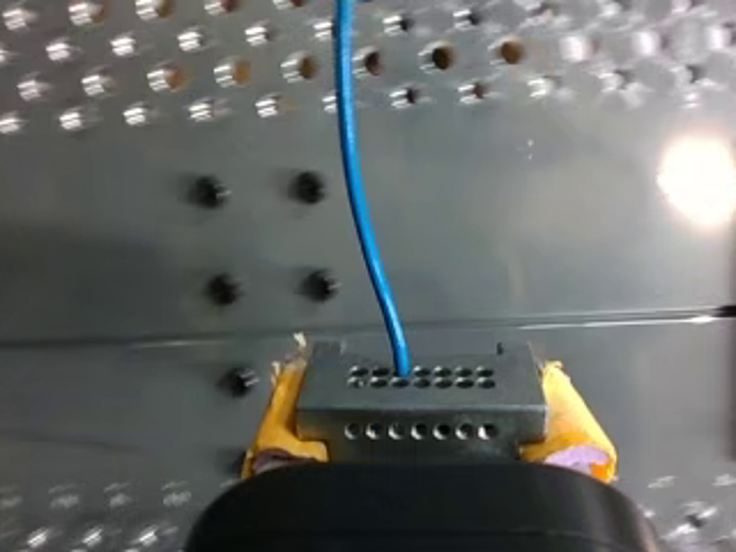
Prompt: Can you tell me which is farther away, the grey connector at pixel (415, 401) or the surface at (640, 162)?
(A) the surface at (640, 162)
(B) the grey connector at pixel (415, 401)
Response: A

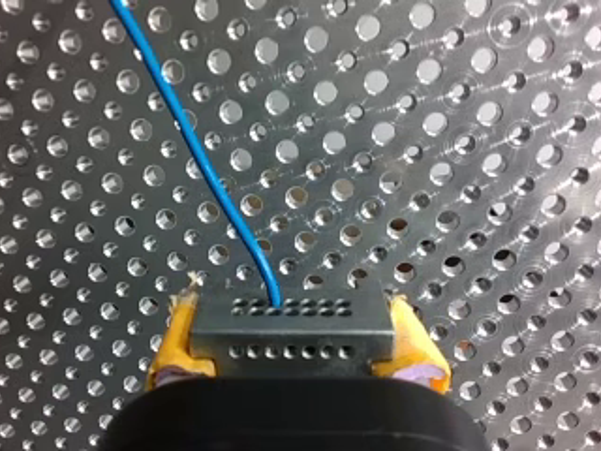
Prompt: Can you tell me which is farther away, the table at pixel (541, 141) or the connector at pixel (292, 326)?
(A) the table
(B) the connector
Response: A

